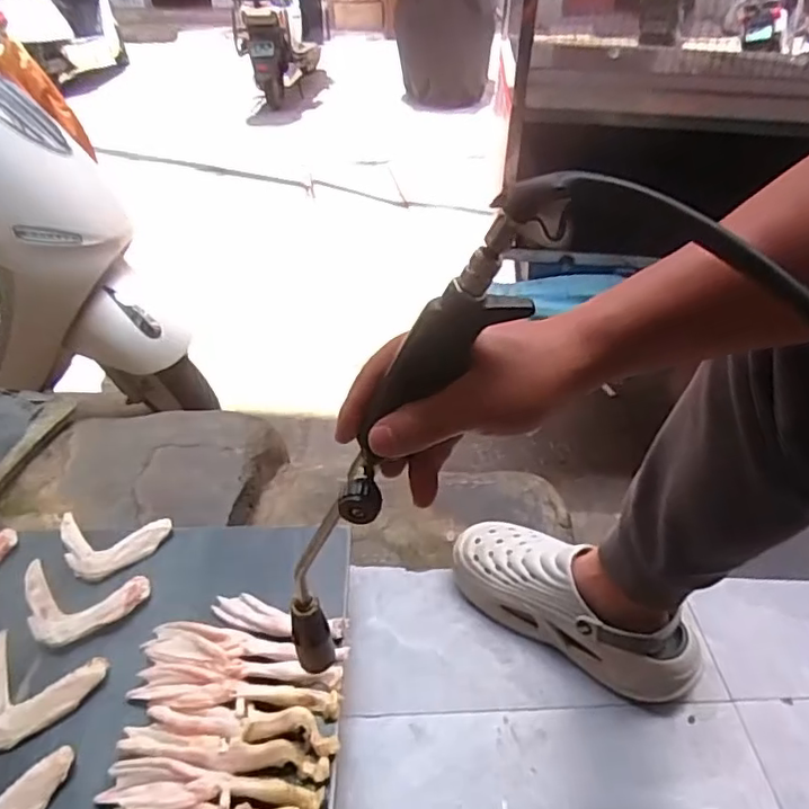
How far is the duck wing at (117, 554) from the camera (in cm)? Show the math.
Edge pixels: (59, 525), (171, 532)
True span ≈ 12.4 cm
Span in the image = √((171 − 59)² + (532 − 525)²) = 112 px
Focal length ≈ 670 px
Depth = focal length × true span / span in the image = 670 × 12.4 / 112 = 74.2 cm
